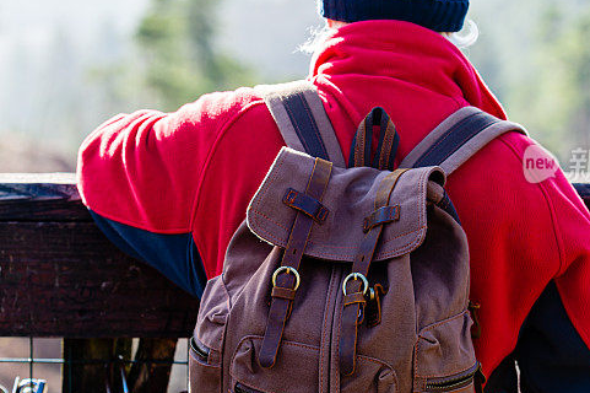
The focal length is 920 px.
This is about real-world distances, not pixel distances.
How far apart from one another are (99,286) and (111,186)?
325 mm

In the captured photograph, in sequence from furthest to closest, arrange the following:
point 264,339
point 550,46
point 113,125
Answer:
1. point 550,46
2. point 113,125
3. point 264,339

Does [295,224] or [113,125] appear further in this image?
[113,125]

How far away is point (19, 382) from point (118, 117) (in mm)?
731

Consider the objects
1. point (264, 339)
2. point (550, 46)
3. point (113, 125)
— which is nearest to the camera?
point (264, 339)

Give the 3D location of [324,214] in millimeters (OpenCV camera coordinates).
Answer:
(48, 29, 1489)

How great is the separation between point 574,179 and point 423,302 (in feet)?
2.58

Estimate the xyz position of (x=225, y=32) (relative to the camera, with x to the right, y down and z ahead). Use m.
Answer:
(-3.91, -9.16, 51.06)

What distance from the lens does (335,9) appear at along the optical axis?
1760 millimetres

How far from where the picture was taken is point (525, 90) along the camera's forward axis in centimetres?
7455

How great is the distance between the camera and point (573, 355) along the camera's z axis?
170 cm

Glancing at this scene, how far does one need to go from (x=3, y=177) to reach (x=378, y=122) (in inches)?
37.1

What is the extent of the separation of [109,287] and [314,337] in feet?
2.52

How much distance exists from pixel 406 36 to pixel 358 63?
10 cm

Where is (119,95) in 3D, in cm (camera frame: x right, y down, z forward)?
(-968, -559, 5056)

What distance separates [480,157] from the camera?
1.59 metres

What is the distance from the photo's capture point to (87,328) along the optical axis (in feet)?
6.82

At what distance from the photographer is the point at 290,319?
1.44 m

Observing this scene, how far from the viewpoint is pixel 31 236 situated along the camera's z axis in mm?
2054

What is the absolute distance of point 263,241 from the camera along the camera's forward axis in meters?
1.54

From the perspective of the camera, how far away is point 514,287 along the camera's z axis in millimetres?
1642

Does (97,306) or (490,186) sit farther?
(97,306)

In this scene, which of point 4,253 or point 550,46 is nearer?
point 4,253
